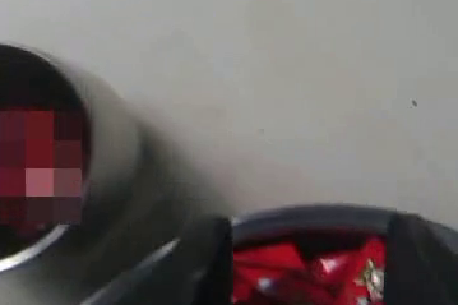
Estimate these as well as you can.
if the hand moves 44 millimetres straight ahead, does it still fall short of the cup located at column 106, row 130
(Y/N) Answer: Y
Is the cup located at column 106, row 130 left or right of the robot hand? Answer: Left
